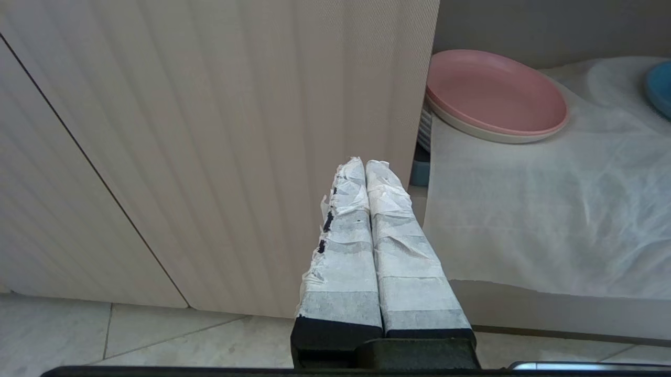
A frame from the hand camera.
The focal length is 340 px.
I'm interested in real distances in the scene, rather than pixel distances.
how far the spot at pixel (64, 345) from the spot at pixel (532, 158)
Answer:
around 100.6 centimetres
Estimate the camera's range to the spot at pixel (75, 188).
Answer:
around 48.5 centimetres
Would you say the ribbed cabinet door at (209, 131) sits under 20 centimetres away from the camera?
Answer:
no
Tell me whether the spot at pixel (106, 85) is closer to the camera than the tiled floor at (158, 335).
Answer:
yes
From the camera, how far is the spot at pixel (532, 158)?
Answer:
around 42.1 centimetres
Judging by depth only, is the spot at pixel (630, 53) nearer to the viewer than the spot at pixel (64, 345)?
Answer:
yes
